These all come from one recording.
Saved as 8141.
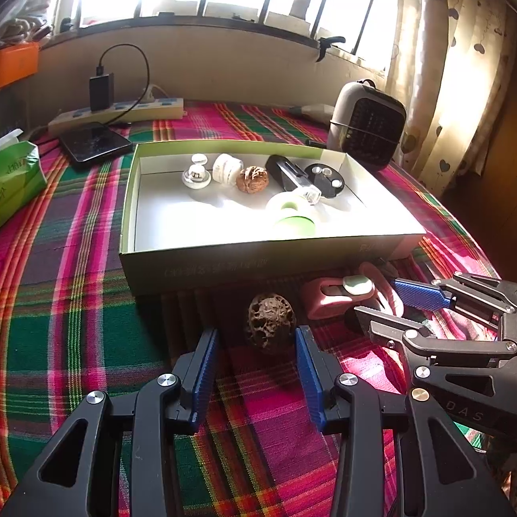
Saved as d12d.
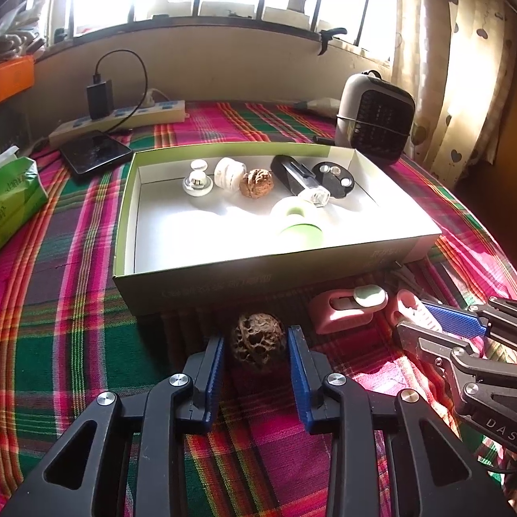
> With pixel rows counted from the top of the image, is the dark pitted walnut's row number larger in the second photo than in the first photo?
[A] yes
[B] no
A
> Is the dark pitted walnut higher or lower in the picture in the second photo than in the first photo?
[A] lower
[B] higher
A
